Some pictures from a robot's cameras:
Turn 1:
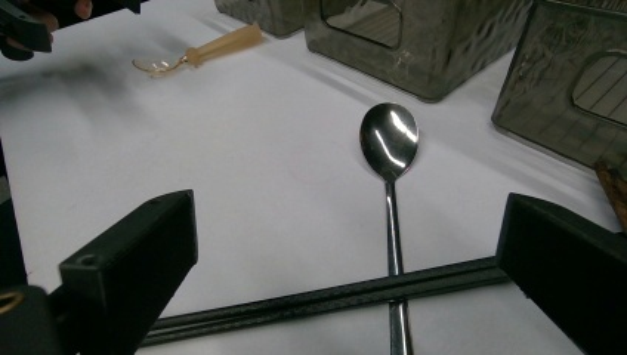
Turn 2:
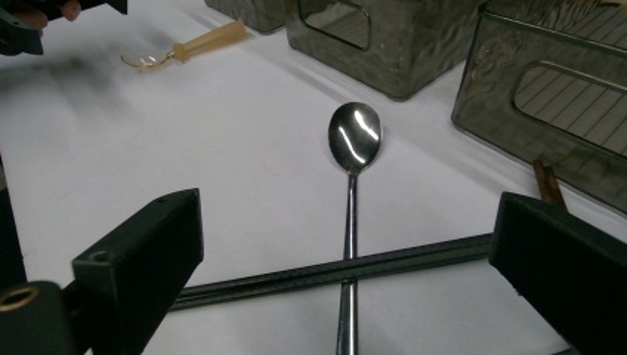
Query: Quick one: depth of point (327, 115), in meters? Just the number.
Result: 0.247
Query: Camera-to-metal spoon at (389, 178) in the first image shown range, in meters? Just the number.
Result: 0.187
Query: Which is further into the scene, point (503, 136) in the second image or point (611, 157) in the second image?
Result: point (503, 136) in the second image
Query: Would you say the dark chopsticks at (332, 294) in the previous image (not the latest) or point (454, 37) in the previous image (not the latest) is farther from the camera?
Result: point (454, 37) in the previous image (not the latest)
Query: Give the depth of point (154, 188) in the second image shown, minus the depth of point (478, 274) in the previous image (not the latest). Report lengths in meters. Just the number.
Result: 0.079
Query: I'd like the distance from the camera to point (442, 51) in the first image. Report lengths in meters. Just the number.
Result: 0.205
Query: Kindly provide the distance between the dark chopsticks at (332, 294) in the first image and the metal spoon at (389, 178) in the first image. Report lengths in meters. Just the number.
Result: 0.077
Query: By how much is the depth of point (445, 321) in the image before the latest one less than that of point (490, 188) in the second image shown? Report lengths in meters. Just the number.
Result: 0.056
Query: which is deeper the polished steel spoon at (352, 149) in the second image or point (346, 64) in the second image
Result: point (346, 64) in the second image
